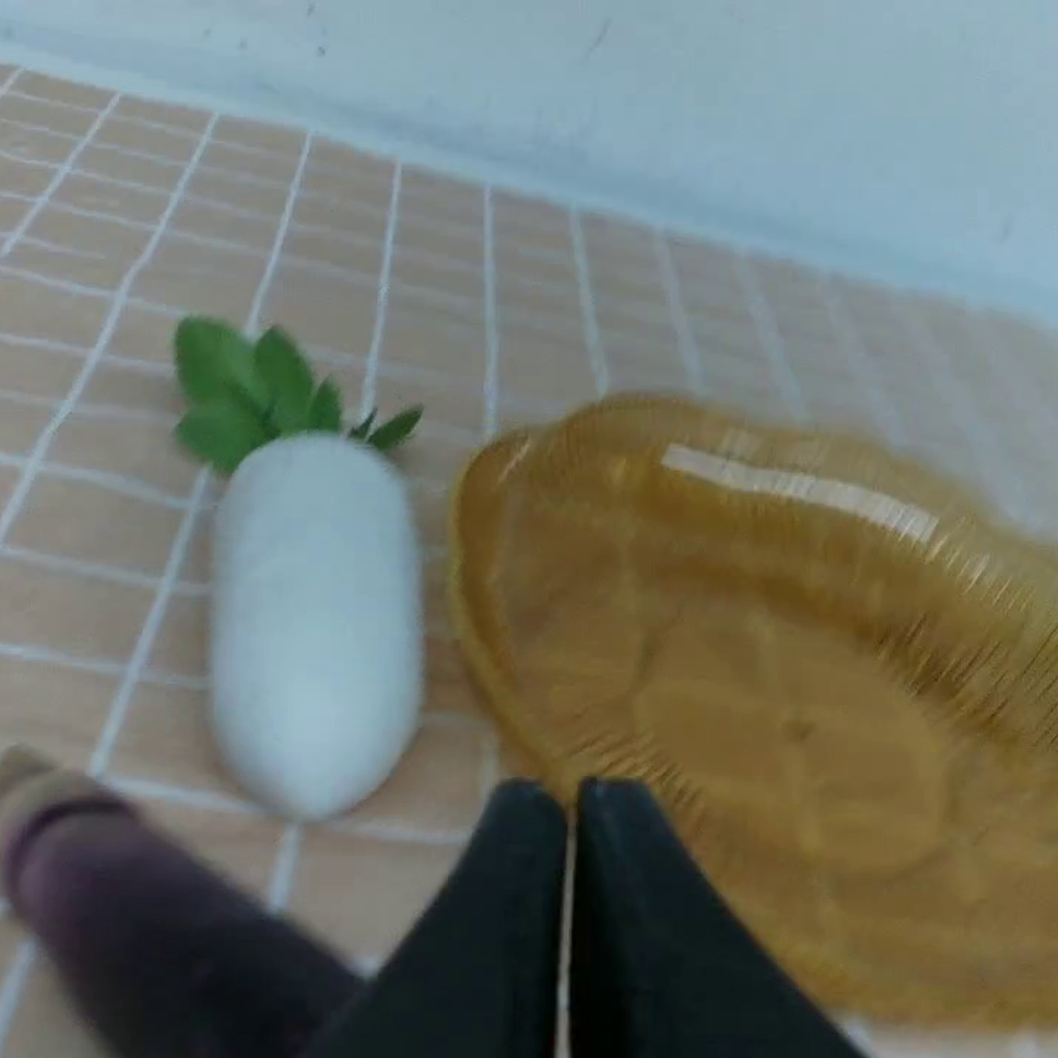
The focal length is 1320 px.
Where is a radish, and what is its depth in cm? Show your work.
Location: (316, 592)
Opposite edges: (211, 568), (419, 567)
Apparent span = sqrt((419 - 211)^2 + (568 - 567)^2) = 208 px
Physical span ≈ 5.3 cm
Distance = focal length * physical span / apparent span = 1320 * 5.3 / 208 = 33.6 cm
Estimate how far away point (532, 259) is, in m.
0.65
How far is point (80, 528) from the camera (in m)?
0.38
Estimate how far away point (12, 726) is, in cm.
31.7
